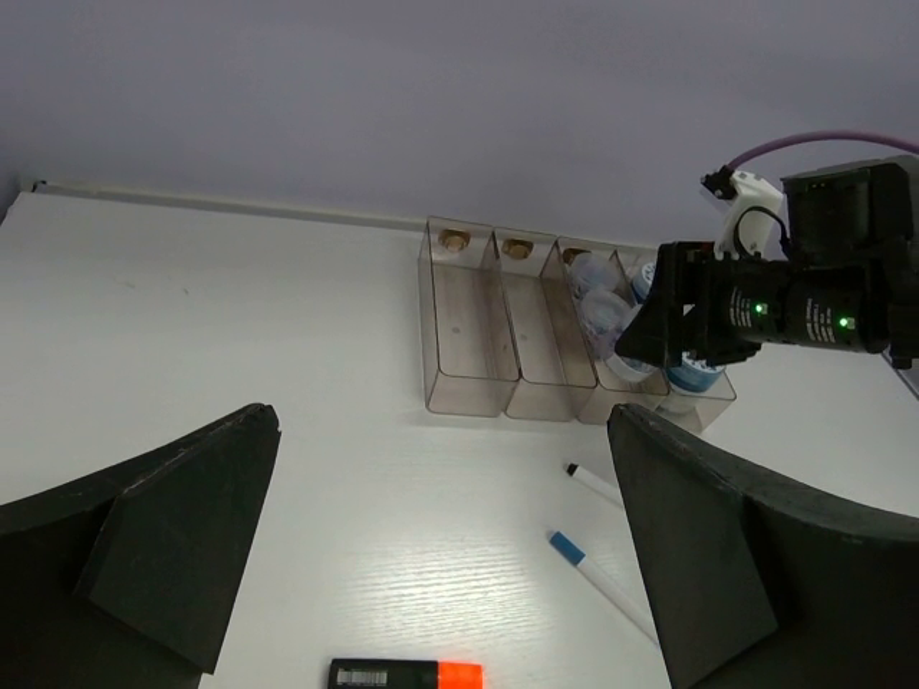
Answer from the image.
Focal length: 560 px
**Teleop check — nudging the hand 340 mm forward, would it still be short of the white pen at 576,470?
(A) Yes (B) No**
(B)

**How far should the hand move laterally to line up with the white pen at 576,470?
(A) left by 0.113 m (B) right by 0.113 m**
(B)

